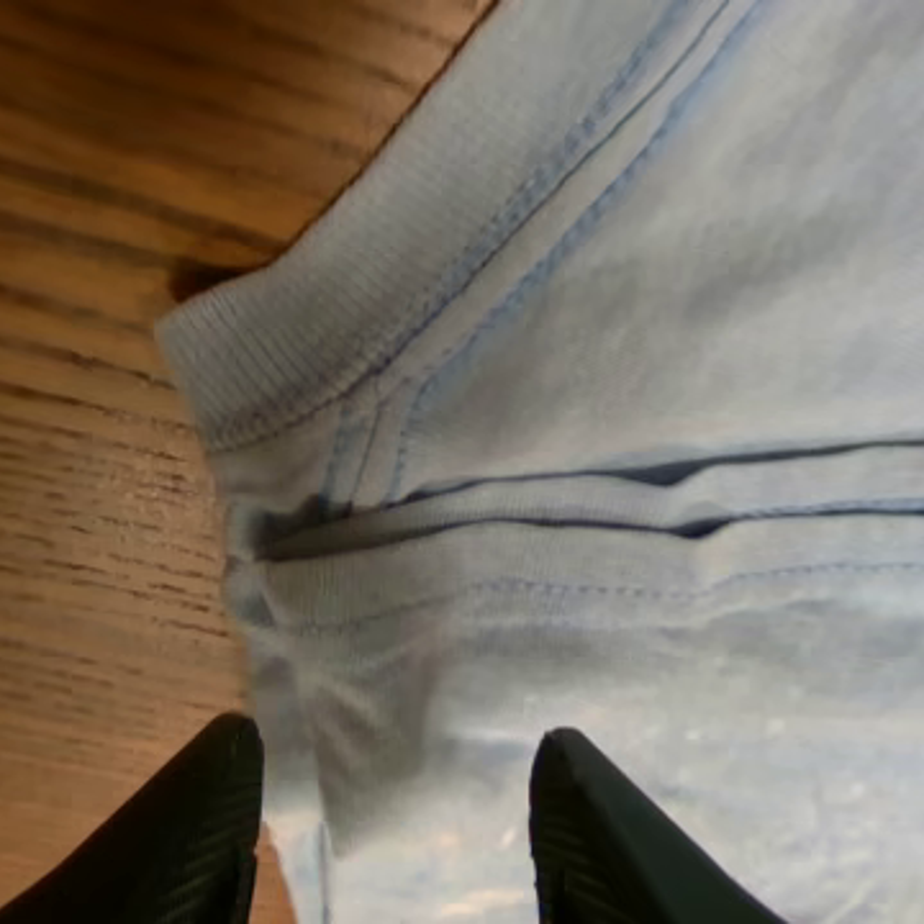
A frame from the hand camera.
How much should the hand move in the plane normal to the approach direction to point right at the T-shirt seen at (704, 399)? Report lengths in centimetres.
Go 4.1 centimetres right and 3.1 centimetres up.
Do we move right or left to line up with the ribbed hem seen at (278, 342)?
left
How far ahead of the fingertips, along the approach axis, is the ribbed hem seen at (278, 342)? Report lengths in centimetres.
That'd be 3.1 centimetres.
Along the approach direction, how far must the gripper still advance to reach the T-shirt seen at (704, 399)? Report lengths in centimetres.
3.4 centimetres along the approach axis.
